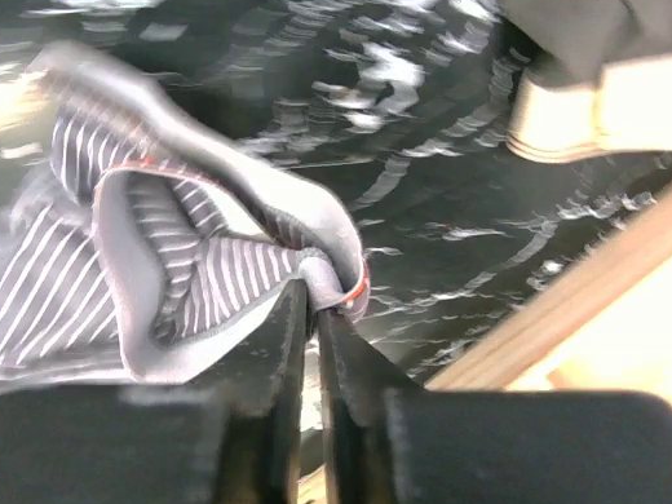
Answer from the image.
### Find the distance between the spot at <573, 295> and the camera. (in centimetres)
around 26.8 cm

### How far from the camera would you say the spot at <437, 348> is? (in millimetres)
around 291 mm

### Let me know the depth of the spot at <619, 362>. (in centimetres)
around 29.5 cm

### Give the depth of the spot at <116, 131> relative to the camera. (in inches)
around 9.4 in

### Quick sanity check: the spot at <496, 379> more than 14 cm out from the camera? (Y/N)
Y

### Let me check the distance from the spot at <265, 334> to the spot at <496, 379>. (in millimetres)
around 186 mm

